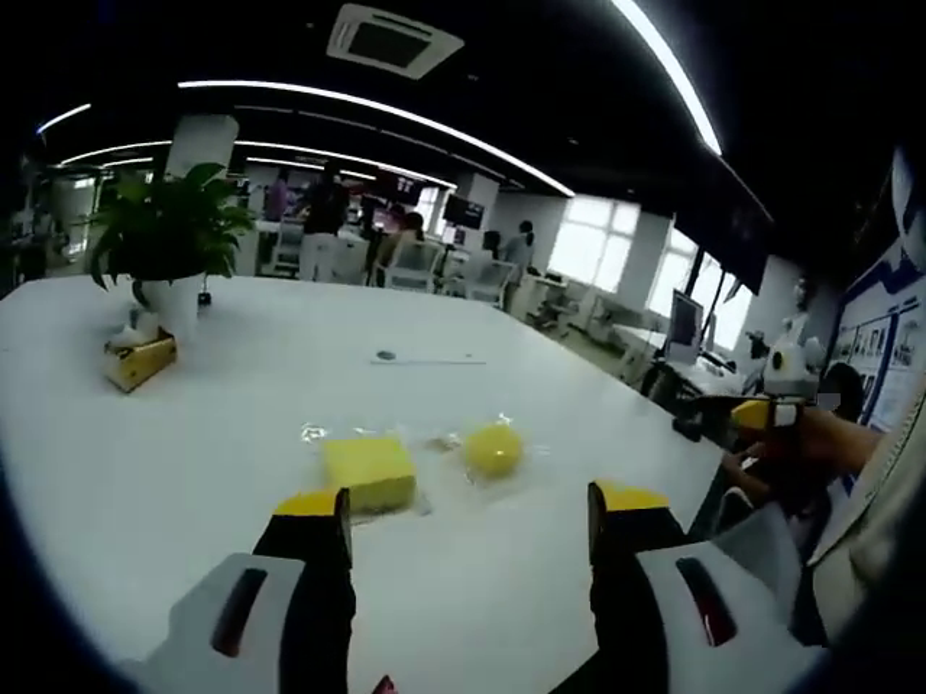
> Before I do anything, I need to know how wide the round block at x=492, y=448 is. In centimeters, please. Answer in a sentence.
Width-wise, the round block at x=492, y=448 comes in at 7.8 centimeters.
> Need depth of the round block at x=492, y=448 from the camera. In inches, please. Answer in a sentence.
The estimated depth of the round block at x=492, y=448 from the camera is 14.6 inches.
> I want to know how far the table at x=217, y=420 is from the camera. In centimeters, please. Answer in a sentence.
The z-distance from the camera to the table at x=217, y=420 is 28.8 centimeters.
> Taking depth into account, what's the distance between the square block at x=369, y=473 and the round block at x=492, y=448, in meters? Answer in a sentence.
Between the square block at x=369, y=473 and the round block at x=492, y=448, the distance is 0.162 meters.
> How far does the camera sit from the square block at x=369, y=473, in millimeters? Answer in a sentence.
From the viewpoint of this photo, the square block at x=369, y=473 is 272 millimeters away.
